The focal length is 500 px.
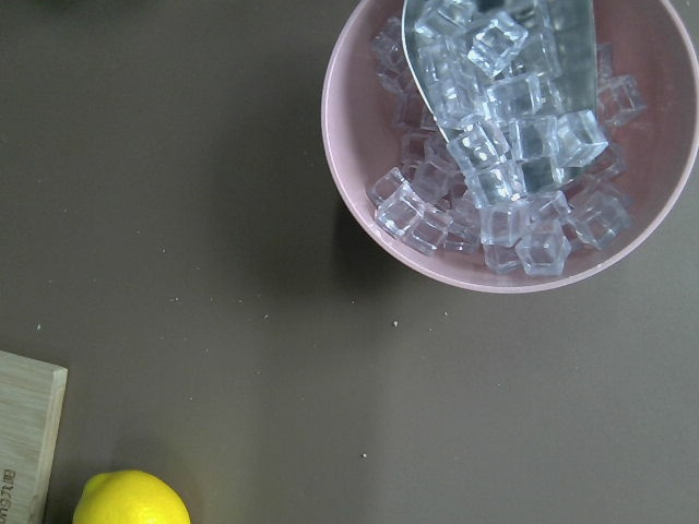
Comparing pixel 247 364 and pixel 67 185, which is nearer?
pixel 247 364

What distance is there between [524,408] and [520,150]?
0.615 feet

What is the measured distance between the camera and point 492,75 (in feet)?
0.911

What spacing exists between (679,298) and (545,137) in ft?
0.559

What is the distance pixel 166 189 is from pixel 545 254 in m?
0.288

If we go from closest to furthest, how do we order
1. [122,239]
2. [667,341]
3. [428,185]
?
1. [428,185]
2. [667,341]
3. [122,239]

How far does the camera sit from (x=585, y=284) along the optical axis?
355 millimetres

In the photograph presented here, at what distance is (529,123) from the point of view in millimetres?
273

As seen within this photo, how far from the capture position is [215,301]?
15.48 inches

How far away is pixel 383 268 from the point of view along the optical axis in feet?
1.232

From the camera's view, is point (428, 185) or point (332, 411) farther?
point (332, 411)

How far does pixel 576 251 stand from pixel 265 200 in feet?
0.732

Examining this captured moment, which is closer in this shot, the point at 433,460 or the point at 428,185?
the point at 428,185

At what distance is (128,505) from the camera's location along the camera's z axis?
347mm

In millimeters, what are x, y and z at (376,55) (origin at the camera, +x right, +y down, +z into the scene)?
(16, -130, 320)

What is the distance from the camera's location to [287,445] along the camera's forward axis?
0.382m

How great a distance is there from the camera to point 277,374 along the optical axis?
0.385 m

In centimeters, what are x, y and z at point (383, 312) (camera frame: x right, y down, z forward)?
(2.4, 3.9, 37.4)

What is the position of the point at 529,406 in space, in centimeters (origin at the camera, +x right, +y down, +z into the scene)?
(12.6, 10.4, 35.8)

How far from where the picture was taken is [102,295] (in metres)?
0.407

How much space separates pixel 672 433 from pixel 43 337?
48.1cm

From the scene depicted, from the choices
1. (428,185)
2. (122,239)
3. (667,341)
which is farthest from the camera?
(122,239)

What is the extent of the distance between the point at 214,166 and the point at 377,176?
139mm
